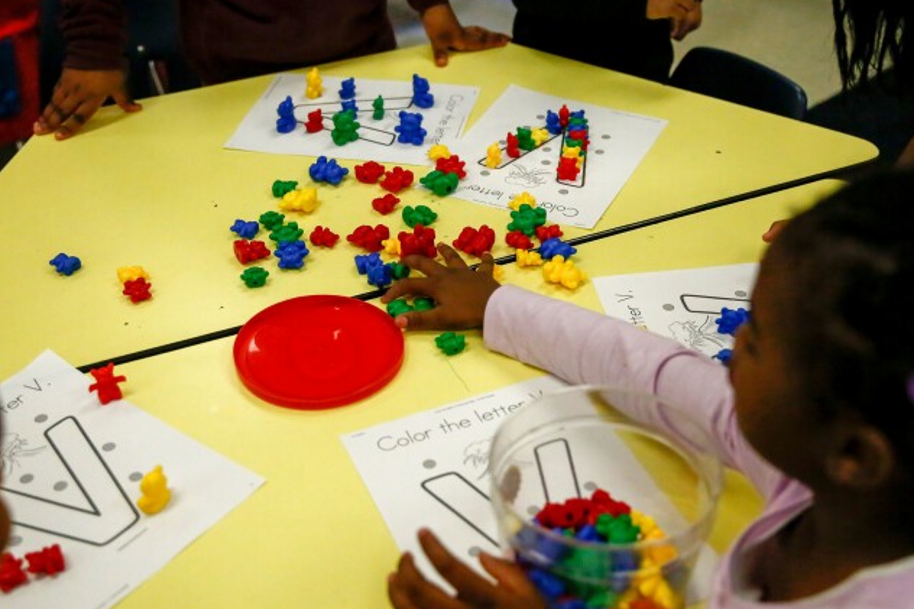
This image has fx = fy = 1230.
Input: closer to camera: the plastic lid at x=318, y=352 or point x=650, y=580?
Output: Point x=650, y=580, it seems.
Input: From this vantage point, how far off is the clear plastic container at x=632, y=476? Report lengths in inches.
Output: It's roughly 36.7in from the lens.
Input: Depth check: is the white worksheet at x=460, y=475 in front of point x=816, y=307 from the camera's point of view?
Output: no
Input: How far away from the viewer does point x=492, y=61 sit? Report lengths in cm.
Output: The depth is 153.6cm.
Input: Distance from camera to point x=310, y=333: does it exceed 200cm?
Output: no
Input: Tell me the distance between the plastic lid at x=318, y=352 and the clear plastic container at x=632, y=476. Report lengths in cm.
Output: roughly 29.9cm
